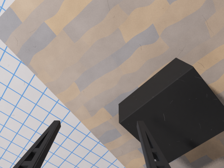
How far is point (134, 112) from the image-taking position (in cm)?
15.7

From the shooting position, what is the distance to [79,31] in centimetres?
17.1

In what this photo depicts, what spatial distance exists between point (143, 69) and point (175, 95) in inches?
2.10

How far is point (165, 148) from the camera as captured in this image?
0.173 m

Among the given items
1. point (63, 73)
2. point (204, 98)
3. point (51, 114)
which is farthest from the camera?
point (51, 114)

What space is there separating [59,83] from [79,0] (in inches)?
4.08

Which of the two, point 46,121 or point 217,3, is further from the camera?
point 46,121

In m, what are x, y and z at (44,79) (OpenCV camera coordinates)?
(-0.089, -0.006, 0.195)

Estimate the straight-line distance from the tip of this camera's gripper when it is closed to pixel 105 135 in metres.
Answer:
0.118

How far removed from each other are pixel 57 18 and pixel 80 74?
0.230ft

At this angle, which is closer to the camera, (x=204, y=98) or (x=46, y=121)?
(x=204, y=98)

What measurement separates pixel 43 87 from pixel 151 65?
0.481ft

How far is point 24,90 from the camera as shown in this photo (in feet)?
0.664

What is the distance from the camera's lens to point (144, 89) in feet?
0.585

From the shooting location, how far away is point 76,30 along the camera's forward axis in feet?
0.561

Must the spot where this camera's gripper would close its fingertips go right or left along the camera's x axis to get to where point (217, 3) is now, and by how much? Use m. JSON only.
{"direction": "right", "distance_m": 0.124}

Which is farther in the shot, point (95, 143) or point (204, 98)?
point (95, 143)

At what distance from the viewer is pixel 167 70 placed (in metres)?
0.169

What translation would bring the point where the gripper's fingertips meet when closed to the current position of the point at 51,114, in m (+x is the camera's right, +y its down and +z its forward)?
(-0.079, 0.014, 0.098)

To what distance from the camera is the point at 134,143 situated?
0.229 m

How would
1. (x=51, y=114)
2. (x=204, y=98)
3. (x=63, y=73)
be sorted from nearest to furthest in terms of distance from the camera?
(x=204, y=98)
(x=63, y=73)
(x=51, y=114)

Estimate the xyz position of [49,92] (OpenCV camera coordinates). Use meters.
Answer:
(-0.086, 0.012, 0.202)

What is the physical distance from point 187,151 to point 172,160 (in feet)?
0.069

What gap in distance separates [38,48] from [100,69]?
0.261 feet

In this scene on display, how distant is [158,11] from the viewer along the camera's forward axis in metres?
0.161

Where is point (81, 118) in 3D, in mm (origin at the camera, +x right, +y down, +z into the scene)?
(-46, 50, 215)

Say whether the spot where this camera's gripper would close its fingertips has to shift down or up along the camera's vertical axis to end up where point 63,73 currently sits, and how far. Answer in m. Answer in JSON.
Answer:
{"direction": "up", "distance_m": 0.045}
